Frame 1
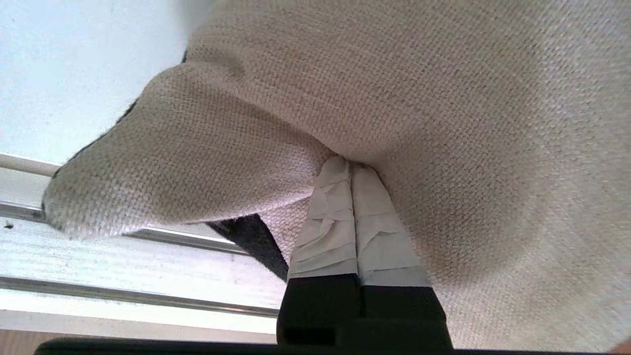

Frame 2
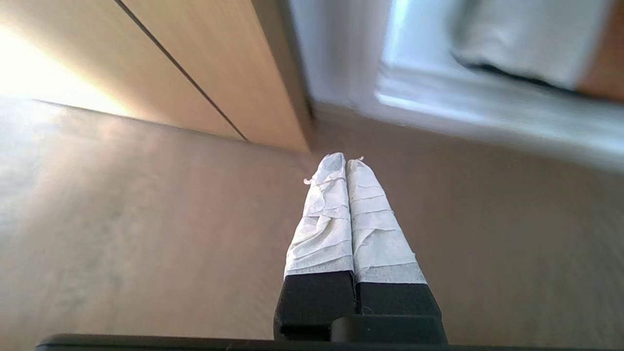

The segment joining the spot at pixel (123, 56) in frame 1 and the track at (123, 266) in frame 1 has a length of 4.8 in.
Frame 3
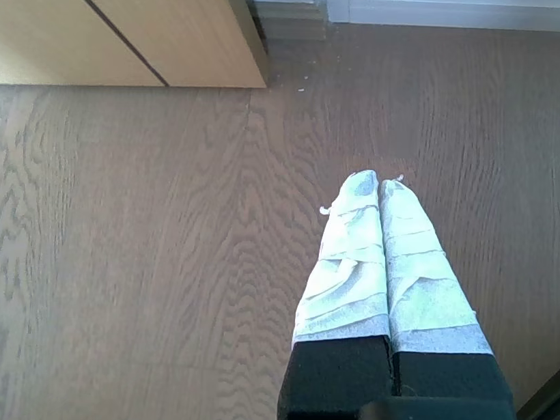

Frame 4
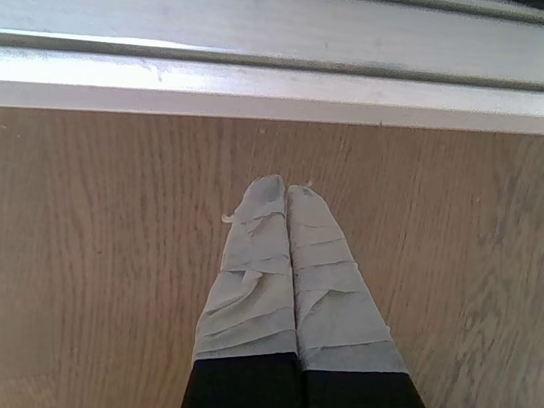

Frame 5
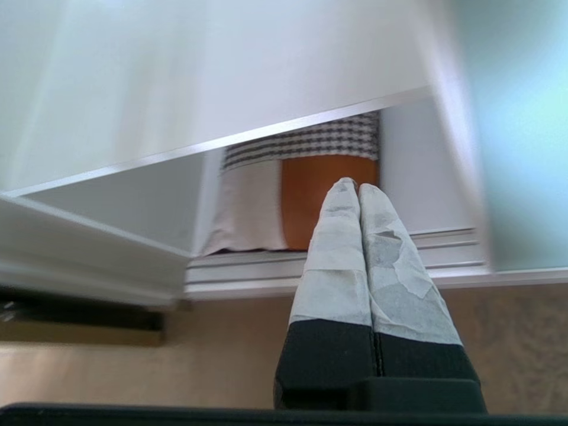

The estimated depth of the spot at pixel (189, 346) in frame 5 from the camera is 41.1 in.
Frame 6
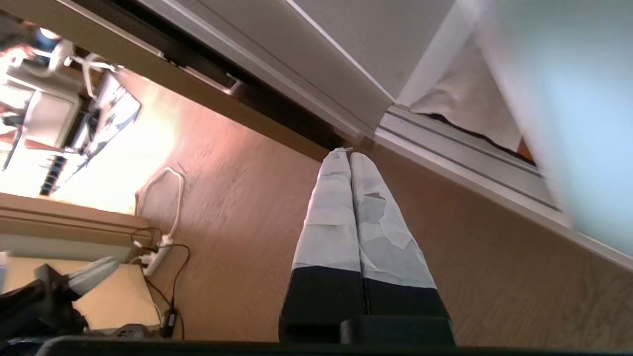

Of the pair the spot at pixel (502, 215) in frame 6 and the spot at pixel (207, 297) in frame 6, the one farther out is the spot at pixel (207, 297) in frame 6.
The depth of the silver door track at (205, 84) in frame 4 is 10.1 in.
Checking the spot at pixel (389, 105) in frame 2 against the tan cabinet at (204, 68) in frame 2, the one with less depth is the tan cabinet at (204, 68) in frame 2.
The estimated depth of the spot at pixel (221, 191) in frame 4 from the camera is 14.1 in.
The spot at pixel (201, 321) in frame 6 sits 46.4 in from the camera.
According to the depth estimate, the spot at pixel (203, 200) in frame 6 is 54.1 in from the camera.
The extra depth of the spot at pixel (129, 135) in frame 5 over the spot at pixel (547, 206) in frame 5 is 6.3 in.
